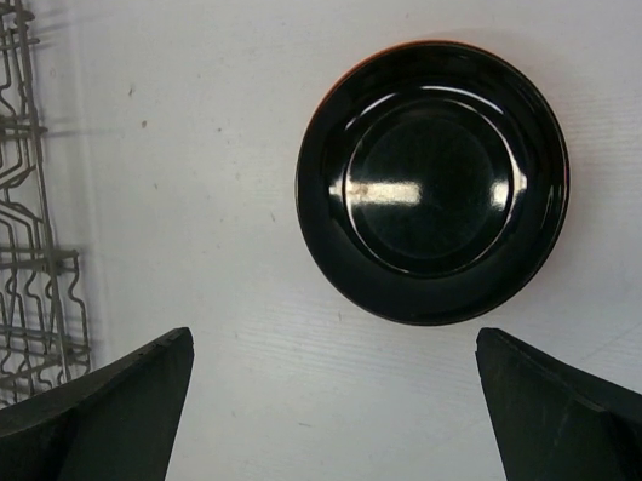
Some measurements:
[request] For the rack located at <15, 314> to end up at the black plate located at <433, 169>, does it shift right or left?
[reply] right
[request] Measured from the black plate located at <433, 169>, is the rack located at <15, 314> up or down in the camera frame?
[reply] down
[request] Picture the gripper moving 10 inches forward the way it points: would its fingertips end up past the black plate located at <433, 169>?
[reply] yes
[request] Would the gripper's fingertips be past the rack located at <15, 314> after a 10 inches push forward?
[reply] yes
